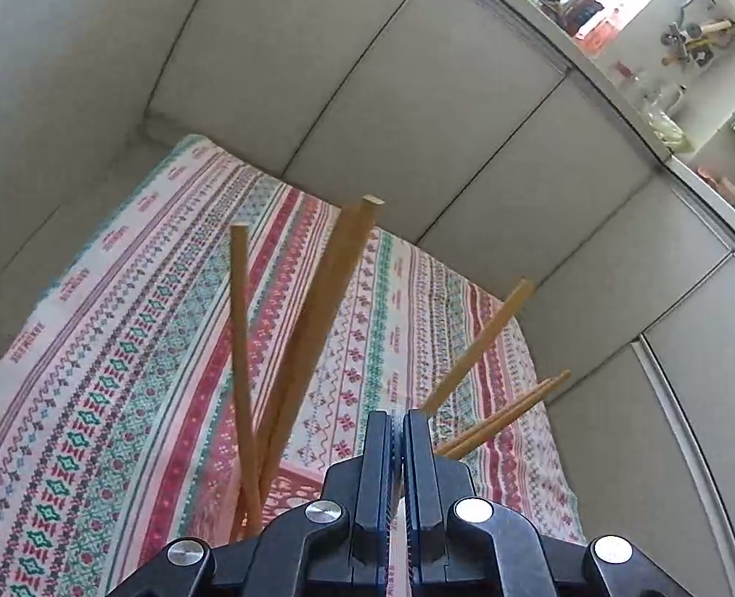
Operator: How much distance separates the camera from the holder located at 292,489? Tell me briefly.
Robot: It's about 216 millimeters away.
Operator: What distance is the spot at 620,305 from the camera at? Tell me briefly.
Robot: The depth is 981 millimeters.
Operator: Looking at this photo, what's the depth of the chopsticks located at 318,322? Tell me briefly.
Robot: Maybe 172 millimeters.
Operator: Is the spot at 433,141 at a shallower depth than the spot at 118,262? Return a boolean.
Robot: false
